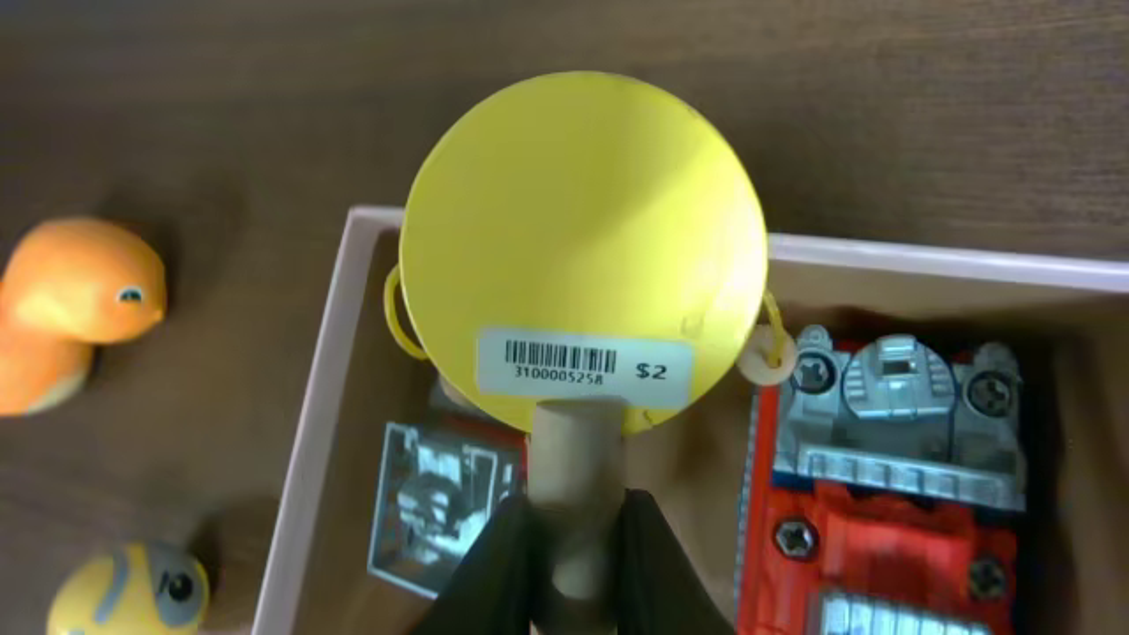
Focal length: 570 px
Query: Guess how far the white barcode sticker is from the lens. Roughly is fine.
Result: 3 inches
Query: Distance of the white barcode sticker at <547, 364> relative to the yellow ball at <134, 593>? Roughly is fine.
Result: 11 inches
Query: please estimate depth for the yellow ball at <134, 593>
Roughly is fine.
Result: 10 inches
